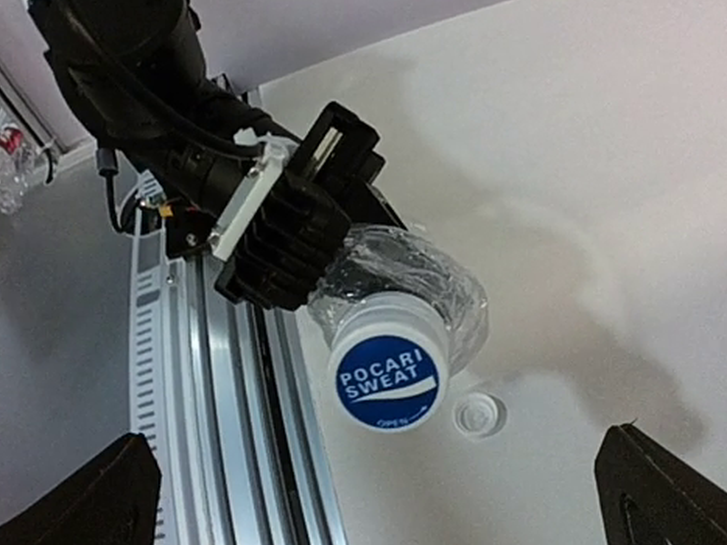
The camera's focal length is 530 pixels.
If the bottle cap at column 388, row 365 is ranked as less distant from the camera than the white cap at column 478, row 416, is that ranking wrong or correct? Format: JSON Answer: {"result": "correct"}
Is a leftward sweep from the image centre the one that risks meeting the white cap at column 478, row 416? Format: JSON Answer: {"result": "no"}
